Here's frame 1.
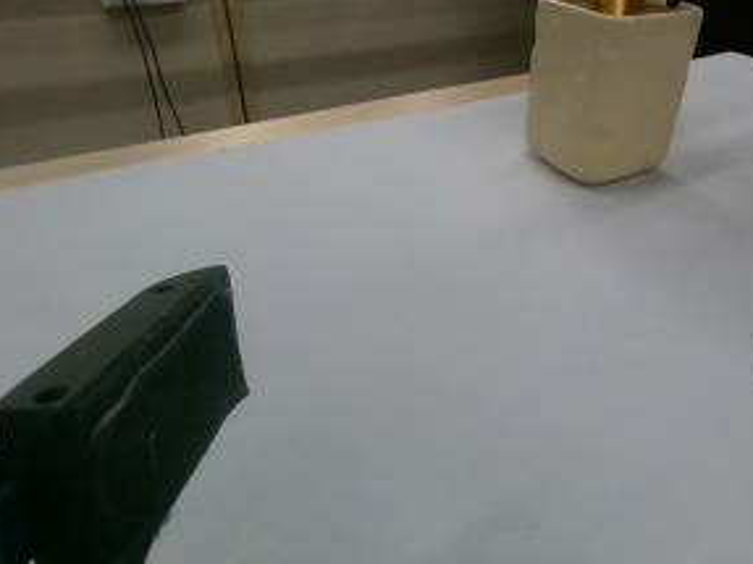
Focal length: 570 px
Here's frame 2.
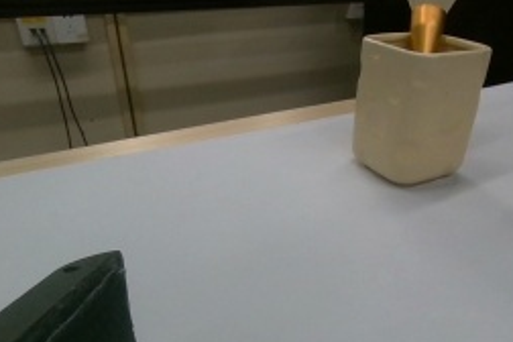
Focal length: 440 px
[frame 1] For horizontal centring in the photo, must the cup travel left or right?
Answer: left
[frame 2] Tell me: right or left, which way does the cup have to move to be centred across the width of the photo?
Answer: left
